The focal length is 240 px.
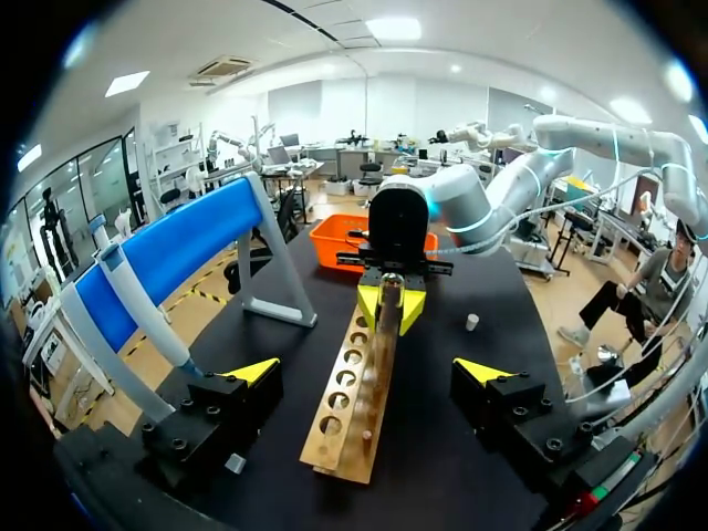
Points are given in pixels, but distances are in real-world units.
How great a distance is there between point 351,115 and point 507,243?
4366 millimetres

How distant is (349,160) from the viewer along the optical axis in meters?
3.714

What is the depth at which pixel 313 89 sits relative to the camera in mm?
4060

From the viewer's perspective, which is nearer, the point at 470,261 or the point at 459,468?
the point at 459,468

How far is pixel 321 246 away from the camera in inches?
21.04

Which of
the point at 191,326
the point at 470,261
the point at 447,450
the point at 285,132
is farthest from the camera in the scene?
the point at 285,132

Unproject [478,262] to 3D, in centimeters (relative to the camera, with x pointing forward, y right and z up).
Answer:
(61.0, 31.9, 4.1)

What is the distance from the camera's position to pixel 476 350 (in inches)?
14.54

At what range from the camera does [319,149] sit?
4.623 m

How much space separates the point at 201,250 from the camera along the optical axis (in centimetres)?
20.9

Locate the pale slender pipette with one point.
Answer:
(138, 304)

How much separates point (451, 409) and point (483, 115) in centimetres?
534.5

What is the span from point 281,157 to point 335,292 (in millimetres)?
2089

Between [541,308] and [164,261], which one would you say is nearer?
[164,261]

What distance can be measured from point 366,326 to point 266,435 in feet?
0.704

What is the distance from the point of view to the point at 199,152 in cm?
327.9

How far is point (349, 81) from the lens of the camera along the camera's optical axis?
3.802 metres

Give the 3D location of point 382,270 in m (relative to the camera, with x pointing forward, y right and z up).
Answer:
(0.275, 0.020, 0.008)
